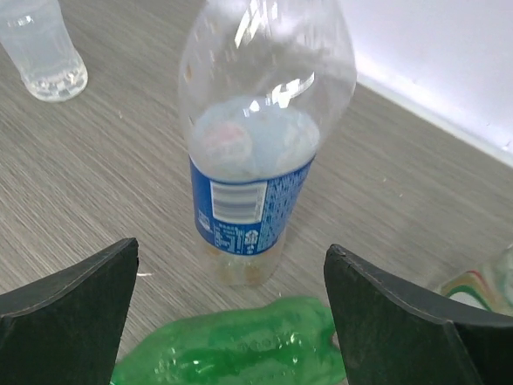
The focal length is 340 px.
If your eyes travel up the frame, which of the bottle at <246, 141> or the blue label at <240, 217> is the final one they meet? the bottle
If you crop this photo a little at a time from the top edge, which of the bottle at <246, 141> or the blue label at <240, 217> gets cut off first? the bottle
